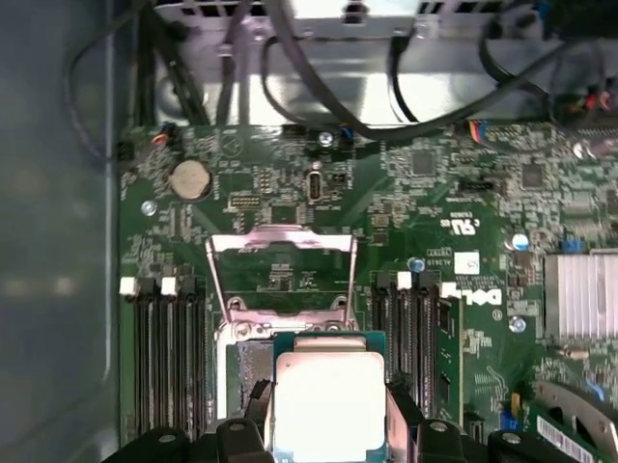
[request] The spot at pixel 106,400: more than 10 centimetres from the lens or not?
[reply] Yes.
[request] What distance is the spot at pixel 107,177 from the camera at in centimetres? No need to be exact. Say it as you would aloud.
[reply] Twenty centimetres.
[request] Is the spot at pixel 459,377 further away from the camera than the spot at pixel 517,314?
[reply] No.
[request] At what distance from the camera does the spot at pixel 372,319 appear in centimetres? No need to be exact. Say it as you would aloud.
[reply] Twenty centimetres.
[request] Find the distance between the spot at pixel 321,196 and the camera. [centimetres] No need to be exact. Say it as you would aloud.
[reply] Twenty centimetres.
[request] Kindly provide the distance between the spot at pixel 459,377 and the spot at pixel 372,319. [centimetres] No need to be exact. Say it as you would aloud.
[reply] Five centimetres.
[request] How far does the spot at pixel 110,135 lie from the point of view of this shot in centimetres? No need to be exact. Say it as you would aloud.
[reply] Twenty centimetres.
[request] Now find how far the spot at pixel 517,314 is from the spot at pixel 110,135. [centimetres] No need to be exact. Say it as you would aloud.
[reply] Twenty-four centimetres.
